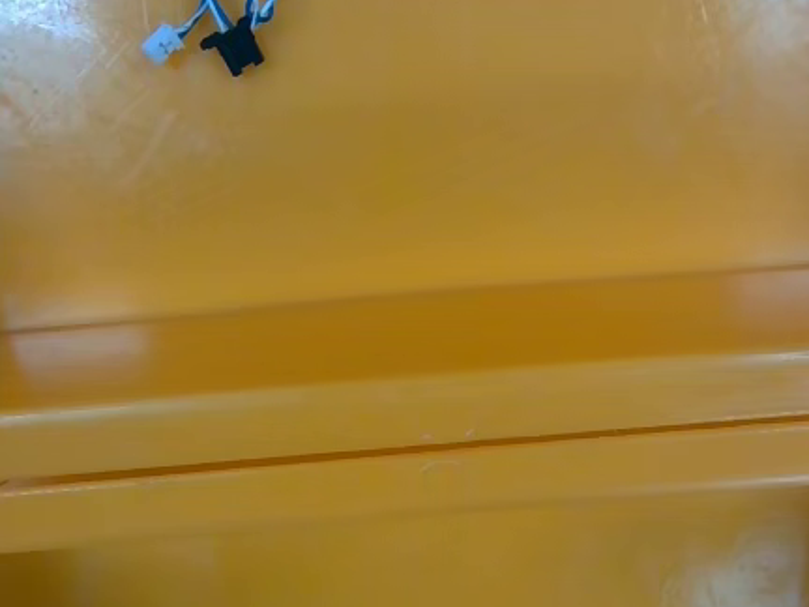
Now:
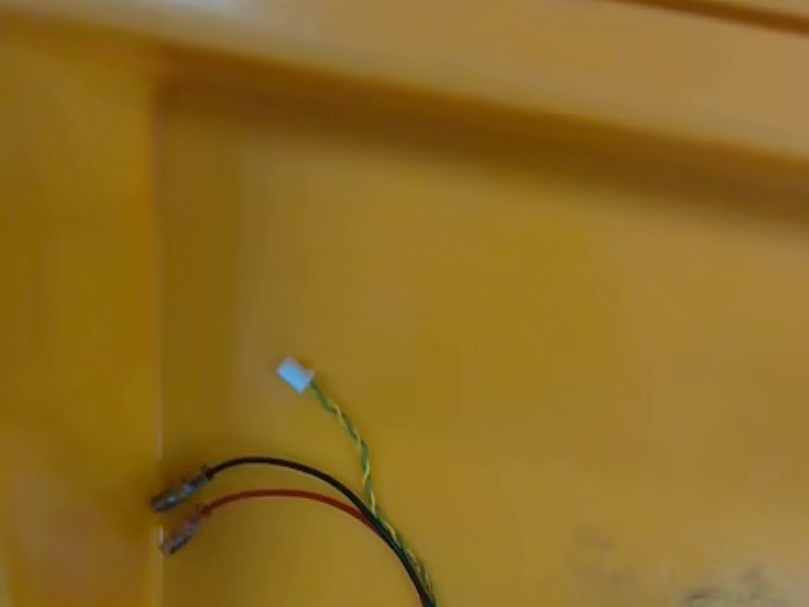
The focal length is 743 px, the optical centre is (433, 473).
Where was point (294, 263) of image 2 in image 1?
[90, 577]
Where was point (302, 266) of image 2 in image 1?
[97, 578]
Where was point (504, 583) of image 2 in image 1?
out of view
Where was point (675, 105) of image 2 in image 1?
[247, 521]
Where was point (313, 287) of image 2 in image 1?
[111, 590]
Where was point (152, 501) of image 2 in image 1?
out of view
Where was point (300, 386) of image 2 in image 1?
out of view
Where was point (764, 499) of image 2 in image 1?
out of view
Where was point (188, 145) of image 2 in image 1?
out of view
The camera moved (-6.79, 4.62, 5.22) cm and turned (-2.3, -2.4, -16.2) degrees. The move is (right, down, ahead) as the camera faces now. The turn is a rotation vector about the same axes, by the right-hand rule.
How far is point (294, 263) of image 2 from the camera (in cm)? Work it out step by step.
Match in image 1: (90, 577)
Lens distortion: small
Corrected for the turn = (90, 577) rotated by (2.3, 2.4, 16.2) degrees = (117, 452)
Shift in y = 452 − 263 = 189 px
Pixels from centre = 452 − 473 = -21 px
Depth = (focal length × move down − pixels from centre × move ahead) / shift = (743 × 4.62 − (-21) × 5.22) / 189 = (3432.66 − (-109.62)) / 189 = 3542.28 / 189 = 18.7 cm
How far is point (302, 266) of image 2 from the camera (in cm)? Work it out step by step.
Match in image 1: (97, 578)
Lens distortion: small
Corrected for the turn = (97, 578) rotated by (2.3, 2.4, 16.2) degrees = (123, 455)
Shift in y = 455 − 266 = 189 px
Pixels from centre = 455 − 473 = -18 px
Depth = (focal length × move down − pixels from centre × move ahead) / shift = (743 × 4.62 − (-18) × 5.22) / 189 = (3432.66 − (-93.96)) / 189 = 3526.62 / 189 = 18.7 cm
